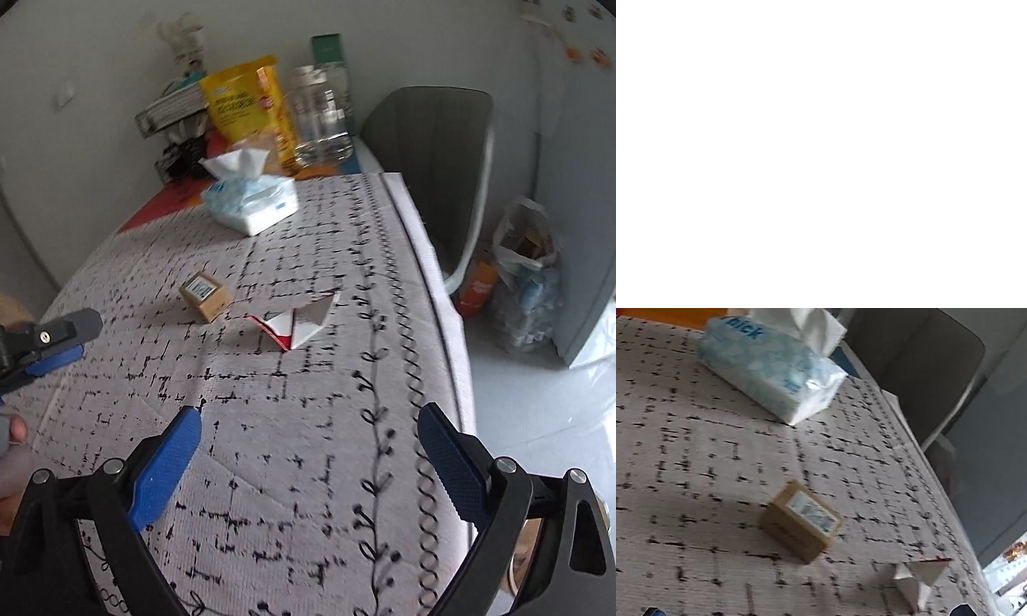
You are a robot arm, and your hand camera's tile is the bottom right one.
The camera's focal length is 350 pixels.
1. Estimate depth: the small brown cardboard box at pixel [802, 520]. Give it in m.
0.219 m
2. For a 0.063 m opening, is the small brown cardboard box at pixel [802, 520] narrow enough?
yes
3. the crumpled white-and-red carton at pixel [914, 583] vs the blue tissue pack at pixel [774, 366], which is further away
the blue tissue pack
